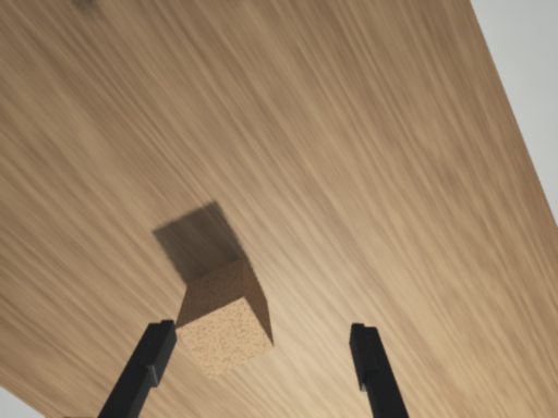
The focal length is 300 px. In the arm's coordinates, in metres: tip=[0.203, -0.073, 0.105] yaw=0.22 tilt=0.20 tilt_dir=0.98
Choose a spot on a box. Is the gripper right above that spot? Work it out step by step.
Box: at (225, 319)
Going straight down, the gripper lands at: (250, 218)
Error right in the image ~ -0.028 m
Error up in the image ~ -0.069 m
Image right, in the arm's axes = (cos(yaw), sin(yaw)) = (cos(0.22), sin(0.22)) = (0.976, 0.218)
Image up, in the arm's axes = (-sin(yaw), cos(yaw)) = (-0.218, 0.976)
Move = error right * image right + error up * image up = -0.028 * (0.976, 0.218) + (-0.069) * (-0.218, 0.976) = (-0.012, -0.073) m
New position = tip + move = (0.203, -0.073) + (-0.012, -0.073) = (0.191, -0.146) m
Length of the move = sqrt((-0.012)**2 + (-0.073)**2) = 0.074 m
Lined up (within 0.02 m)? 0.074 >= 0.02, so no
